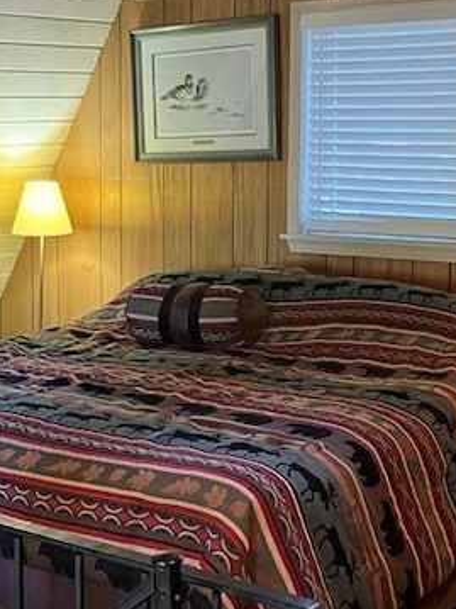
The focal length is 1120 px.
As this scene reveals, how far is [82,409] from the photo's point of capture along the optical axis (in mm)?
2785

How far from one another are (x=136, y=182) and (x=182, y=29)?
640 mm

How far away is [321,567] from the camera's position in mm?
2277

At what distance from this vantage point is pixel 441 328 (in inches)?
134

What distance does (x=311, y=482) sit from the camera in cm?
235

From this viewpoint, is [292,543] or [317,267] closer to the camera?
[292,543]

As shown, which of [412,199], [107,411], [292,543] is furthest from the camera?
[412,199]

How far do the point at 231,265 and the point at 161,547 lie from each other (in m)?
2.20

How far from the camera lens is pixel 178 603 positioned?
1629mm

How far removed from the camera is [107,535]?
2252 millimetres

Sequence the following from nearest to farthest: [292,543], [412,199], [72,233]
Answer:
[292,543] → [412,199] → [72,233]

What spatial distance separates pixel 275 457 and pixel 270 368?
2.98ft

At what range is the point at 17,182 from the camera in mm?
4627

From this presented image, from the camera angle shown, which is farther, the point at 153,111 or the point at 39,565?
the point at 153,111

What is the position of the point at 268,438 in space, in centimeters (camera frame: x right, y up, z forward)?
(9, -30, 252)

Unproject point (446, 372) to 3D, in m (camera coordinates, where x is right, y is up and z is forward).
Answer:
(0.60, -0.19, 3.15)

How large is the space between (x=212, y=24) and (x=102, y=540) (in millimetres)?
2469

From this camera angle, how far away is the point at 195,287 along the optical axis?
3644 mm

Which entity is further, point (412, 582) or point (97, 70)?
point (97, 70)

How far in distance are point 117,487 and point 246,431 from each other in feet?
1.28

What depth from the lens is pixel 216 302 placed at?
11.6 ft

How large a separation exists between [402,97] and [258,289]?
81cm

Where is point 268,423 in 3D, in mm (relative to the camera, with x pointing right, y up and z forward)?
(93, -277, 2653)
